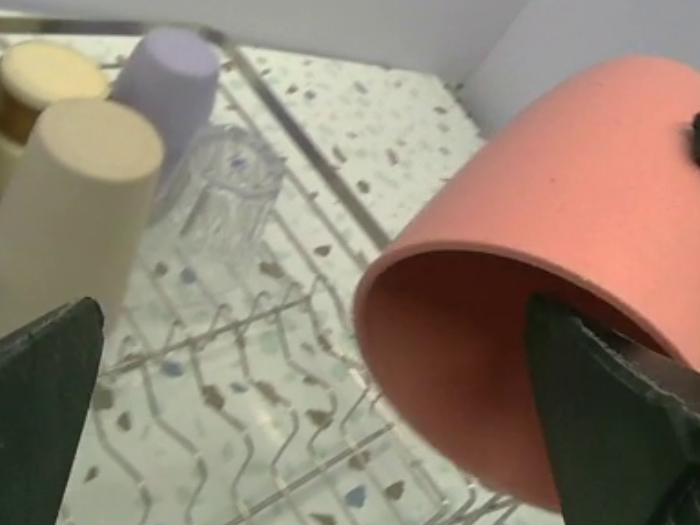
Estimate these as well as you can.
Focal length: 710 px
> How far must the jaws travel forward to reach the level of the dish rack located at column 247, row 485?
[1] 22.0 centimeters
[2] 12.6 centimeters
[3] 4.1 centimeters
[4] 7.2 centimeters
4
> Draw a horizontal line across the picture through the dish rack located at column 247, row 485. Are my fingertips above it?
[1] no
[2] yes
2
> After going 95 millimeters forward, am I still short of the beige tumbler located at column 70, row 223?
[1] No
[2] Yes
2
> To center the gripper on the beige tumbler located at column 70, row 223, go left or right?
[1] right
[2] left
2
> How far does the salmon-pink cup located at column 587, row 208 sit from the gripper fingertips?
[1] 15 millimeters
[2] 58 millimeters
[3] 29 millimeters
2
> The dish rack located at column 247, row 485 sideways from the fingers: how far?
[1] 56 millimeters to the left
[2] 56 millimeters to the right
1
